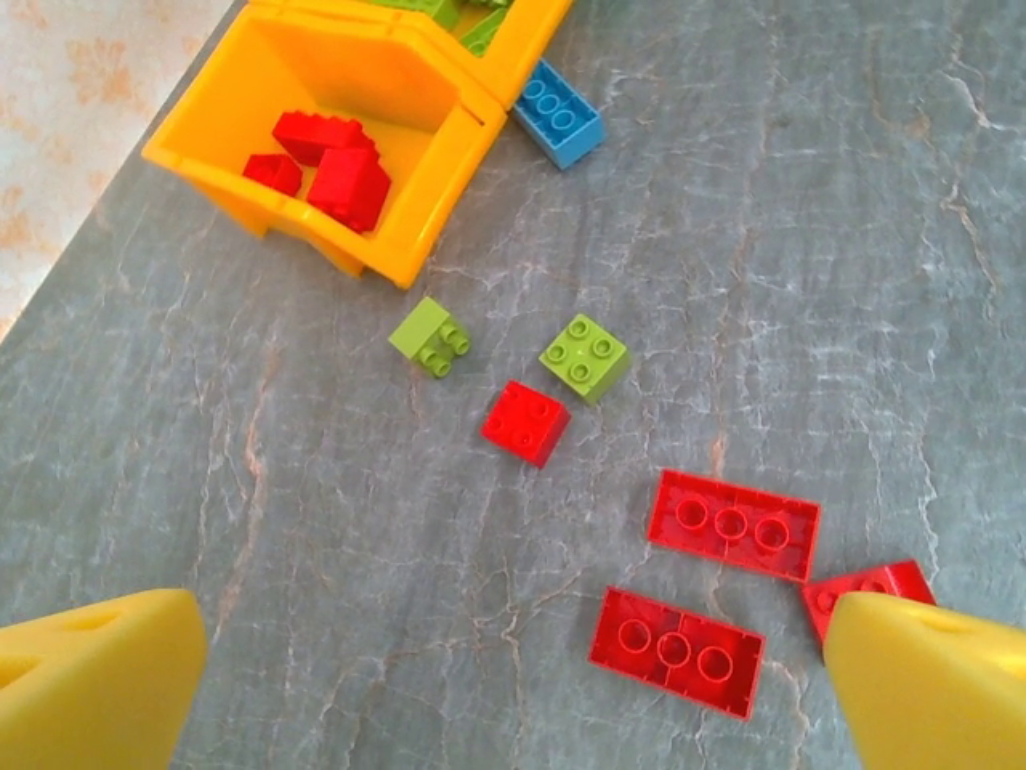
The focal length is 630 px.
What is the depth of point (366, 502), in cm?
33.9
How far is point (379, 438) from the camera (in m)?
0.35
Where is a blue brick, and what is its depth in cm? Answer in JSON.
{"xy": [553, 113], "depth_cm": 36.0}
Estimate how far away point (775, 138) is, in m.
0.34
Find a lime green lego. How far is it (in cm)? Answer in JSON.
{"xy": [585, 356], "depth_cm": 30.7}
